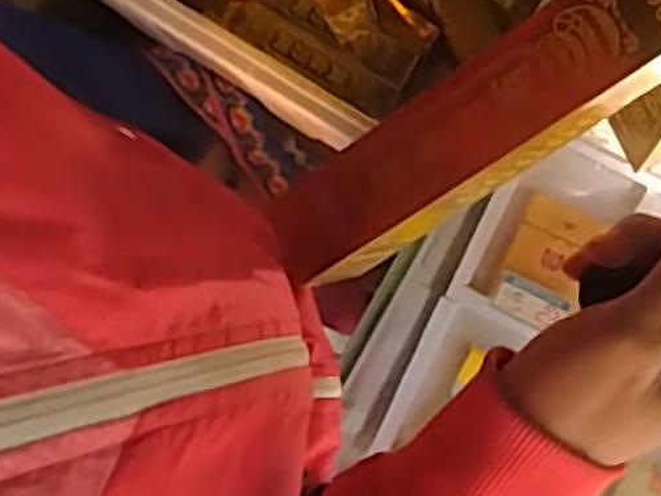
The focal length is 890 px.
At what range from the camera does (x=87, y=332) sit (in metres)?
0.256

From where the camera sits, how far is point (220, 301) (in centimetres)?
30.3

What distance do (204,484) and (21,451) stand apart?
0.198 ft

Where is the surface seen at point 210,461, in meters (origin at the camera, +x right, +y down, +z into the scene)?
(-0.032, 0.061, 0.281)

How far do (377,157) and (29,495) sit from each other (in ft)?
0.643

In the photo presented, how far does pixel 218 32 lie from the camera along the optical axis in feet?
3.203

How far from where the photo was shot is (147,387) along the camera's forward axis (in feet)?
0.875

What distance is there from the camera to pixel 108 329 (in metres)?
0.260

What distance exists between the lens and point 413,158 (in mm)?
366

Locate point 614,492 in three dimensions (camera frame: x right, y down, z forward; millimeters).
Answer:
(203, 177, 629)

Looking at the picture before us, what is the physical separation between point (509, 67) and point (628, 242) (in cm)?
8.6

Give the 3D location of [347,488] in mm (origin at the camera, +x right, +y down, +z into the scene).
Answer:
(8, 80, 314)

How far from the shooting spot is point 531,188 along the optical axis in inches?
24.94

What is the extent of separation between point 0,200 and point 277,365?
111 millimetres

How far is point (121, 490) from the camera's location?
0.252m

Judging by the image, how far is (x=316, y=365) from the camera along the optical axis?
0.451 meters

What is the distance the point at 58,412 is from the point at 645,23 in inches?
8.60

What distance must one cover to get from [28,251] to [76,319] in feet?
0.070
